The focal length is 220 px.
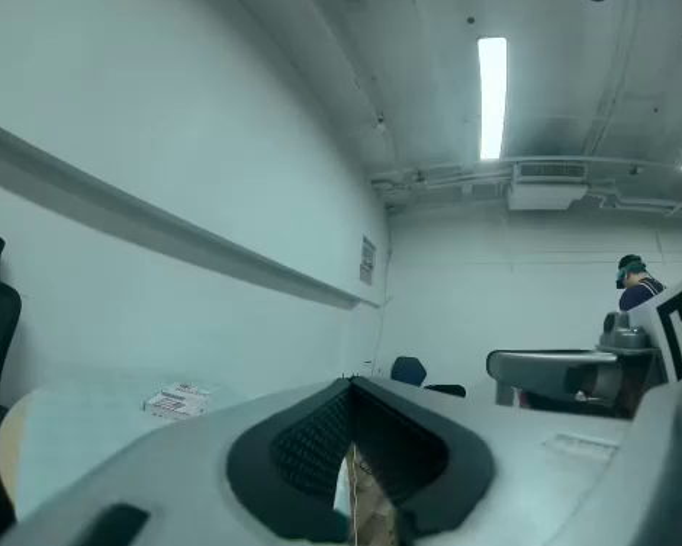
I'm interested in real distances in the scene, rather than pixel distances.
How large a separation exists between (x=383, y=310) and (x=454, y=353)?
1.09m

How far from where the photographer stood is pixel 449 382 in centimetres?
235.3

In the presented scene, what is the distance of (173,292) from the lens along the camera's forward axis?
959mm

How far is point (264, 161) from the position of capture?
129.1cm

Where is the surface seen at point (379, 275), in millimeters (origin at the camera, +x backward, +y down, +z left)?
(-2943, 29, -523)

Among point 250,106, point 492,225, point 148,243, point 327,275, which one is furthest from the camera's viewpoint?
point 492,225

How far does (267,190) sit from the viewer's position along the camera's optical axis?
132.2 cm

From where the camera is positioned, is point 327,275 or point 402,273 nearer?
point 327,275

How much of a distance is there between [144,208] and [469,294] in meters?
3.14

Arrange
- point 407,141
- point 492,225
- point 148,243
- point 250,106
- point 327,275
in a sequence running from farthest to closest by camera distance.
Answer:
point 492,225 → point 407,141 → point 327,275 → point 250,106 → point 148,243

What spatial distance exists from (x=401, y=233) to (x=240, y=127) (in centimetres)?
261.4

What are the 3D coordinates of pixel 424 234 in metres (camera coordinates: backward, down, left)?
(-3.047, -0.562, -1.212)

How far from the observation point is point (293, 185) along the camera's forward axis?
1.54 meters

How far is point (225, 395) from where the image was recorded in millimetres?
845

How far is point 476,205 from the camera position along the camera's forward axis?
2.79 meters

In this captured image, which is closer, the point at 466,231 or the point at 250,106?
the point at 250,106

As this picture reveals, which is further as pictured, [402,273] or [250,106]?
[402,273]

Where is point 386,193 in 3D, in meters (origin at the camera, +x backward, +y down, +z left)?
(-3.029, -1.146, -0.660)

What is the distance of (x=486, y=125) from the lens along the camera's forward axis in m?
1.48

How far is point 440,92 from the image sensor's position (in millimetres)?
1617

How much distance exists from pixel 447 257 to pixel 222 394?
2.89 metres

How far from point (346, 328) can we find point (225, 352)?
1458 millimetres

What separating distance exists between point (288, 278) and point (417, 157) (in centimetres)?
213.3
